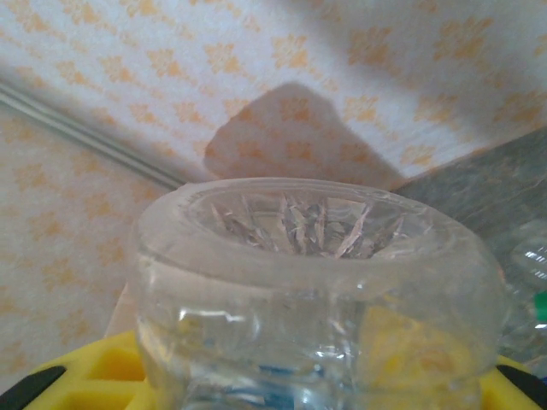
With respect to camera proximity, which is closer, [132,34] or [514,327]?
[514,327]

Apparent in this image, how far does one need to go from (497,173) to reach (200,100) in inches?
17.01

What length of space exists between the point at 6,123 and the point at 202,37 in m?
0.450

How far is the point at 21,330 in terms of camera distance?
0.537m

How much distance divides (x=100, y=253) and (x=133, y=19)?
1.380 feet

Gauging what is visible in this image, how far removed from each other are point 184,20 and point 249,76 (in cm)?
10.6

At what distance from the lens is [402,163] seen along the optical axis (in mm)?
530

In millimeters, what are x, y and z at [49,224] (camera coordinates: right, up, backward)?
(-412, -40, -601)

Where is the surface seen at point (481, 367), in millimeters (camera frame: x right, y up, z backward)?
(39, -31, -63)

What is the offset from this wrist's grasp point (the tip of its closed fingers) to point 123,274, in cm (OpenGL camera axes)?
(-29.7, -10.5, -55.0)

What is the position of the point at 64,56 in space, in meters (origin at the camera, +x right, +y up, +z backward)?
(-0.329, 0.225, -0.512)

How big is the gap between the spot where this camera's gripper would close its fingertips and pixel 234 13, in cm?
39.0

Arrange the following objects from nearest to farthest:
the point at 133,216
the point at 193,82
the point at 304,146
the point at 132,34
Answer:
the point at 132,34
the point at 193,82
the point at 304,146
the point at 133,216

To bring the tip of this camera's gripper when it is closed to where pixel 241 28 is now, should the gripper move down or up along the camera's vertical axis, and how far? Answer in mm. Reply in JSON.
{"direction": "up", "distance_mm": 244}

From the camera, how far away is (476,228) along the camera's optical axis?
0.412 meters

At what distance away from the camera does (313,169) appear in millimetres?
605

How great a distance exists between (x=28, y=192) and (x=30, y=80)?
19.7cm

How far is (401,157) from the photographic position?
1.706ft

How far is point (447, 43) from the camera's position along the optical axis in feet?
1.161

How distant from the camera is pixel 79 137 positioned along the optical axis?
64.7 cm

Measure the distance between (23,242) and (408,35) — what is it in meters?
0.667

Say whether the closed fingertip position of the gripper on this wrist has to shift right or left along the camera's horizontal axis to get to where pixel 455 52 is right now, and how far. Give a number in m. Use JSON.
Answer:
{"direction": "right", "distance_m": 0.194}

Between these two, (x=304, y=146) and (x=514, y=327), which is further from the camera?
(x=304, y=146)

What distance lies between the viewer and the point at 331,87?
441mm

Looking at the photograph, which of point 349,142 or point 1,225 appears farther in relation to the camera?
point 1,225

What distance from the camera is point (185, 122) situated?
0.579 metres

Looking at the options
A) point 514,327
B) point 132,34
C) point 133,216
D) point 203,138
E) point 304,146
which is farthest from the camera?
point 133,216
